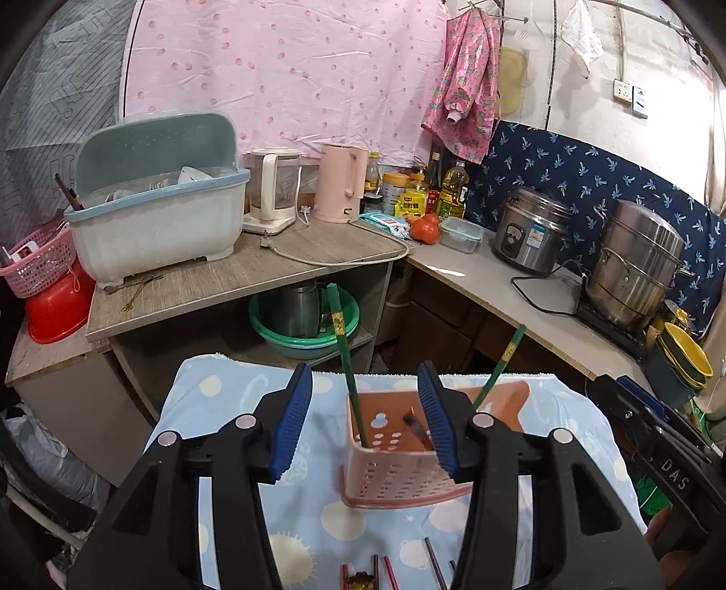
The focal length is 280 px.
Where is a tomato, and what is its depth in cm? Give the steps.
Location: (424, 229)
Edges: (409, 228), (439, 228)
Size in the image = 439 − 409 = 30 px
Physical size ≈ 9.9 cm
Depth = focal length × physical size ÷ size in the image = 280 × 9.9 ÷ 30 = 92.4 cm
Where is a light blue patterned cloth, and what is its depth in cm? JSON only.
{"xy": [227, 409], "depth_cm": 31.6}
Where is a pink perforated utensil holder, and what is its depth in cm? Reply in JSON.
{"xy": [399, 472], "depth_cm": 20.1}
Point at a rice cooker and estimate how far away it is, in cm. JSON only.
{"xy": [531, 231], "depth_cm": 75.4}
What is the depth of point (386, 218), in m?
0.924
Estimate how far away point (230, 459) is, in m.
0.058
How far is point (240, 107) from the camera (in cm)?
57.6
